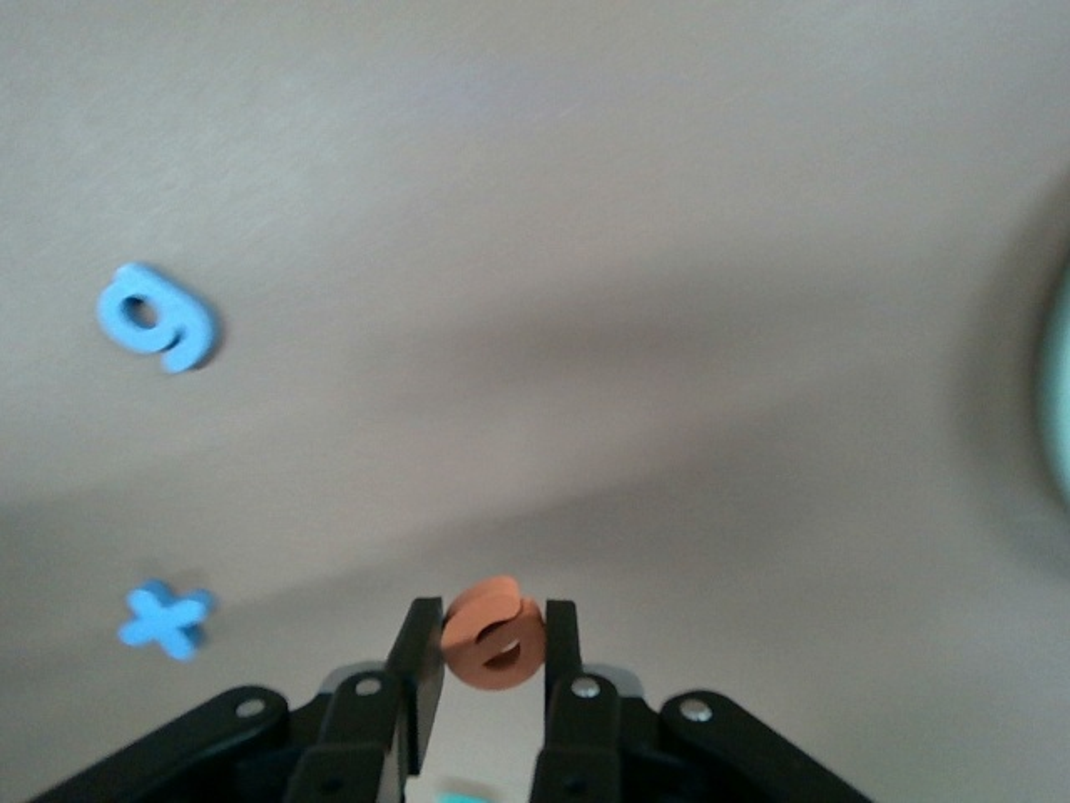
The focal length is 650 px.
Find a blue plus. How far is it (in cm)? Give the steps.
Pixel: (169, 619)
Edges: (129, 606), (199, 627)
Size in the image = √((199 - 129)² + (627 - 606)²) = 73 px
Real size ≈ 2.4 cm
Distance from the camera = focal length × real size / size in the image = 650 × 2.4 / 73 = 21.4 cm
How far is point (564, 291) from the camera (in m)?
0.220
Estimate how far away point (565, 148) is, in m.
0.209
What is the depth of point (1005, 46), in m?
0.215
